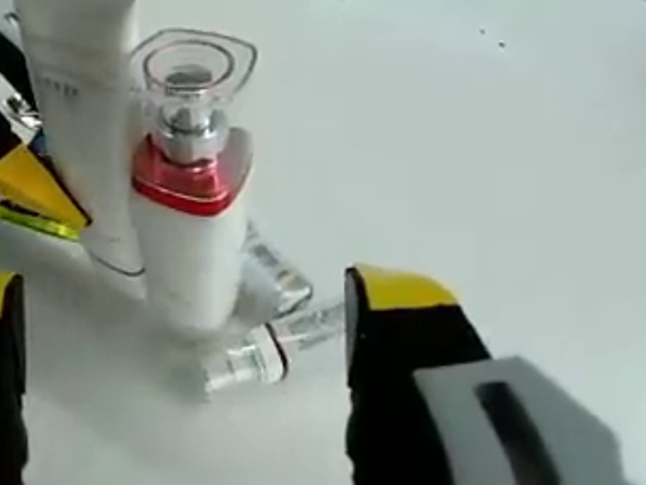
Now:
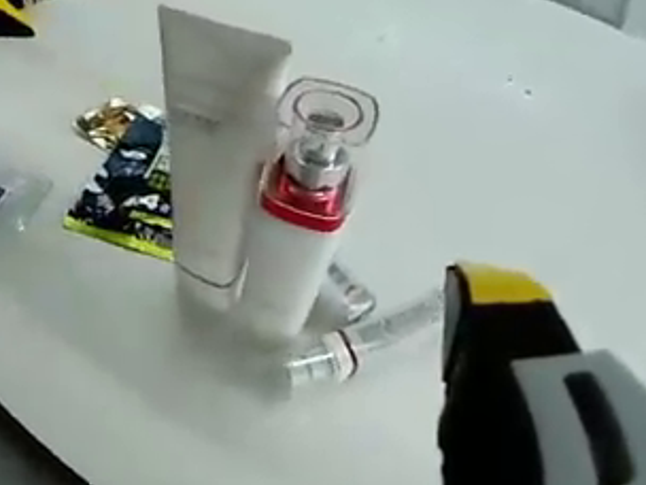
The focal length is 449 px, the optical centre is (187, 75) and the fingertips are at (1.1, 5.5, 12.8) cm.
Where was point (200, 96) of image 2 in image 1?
[58, 61]
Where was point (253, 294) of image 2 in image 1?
[158, 284]
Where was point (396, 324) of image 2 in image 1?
[333, 316]
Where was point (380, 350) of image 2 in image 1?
[315, 345]
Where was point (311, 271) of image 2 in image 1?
[207, 259]
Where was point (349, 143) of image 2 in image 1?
[222, 103]
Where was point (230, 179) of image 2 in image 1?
[104, 155]
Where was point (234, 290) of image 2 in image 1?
[144, 279]
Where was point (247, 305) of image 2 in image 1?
[156, 295]
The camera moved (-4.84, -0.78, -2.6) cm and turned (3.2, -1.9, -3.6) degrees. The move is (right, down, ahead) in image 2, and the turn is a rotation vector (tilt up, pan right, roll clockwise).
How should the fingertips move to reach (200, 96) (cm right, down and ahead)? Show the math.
In image 1: (58, 61)
Lens distortion: small
With the camera's turn undone = (58, 61) rotated by (-3.2, 1.9, 3.6) degrees = (74, 79)
Parallax in x = 74 - 200 = -126 px
Pixels from centre = 74 - 187 = -113 px
Depth = (focal length * move right - pixels from centre * move ahead) / parallax = (449 * (-4.84) - (-113) * (-2.6)) / (-126) = (-2173.16 - 293.8) / (-126) = -2466.96 / (-126) = 19.6 cm
Right of the camera = (x - centre x) * depth / focal length = (200 - 187) * 19.6 / 449 = 0.6 cm
Down from the camera = (y - centre y) * depth / focal length = (96 - 75) * 19.6 / 449 = 0.9 cm
Offset = (right, down, depth) - fingertips = (0.6, 0.9, 19.6) - (1.1, 5.5, 12.8) = (-0.5, -4.6, 6.8) cm
Would the fingertips close on that exact spot? no
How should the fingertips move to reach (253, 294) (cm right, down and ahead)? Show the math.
In image 1: (158, 284)
Lens distortion: too large to triangulate
Estimated depth: about 21.0 cm
Right of the camera: about 3.4 cm
Down from the camera: about 11.3 cm
Offset = (right, down, depth) - fingertips = (3.4, 11.3, 21.0) - (1.1, 5.5, 12.8) = (2.3, 5.8, 8.2) cm
Would the fingertips close on that exact spot? no
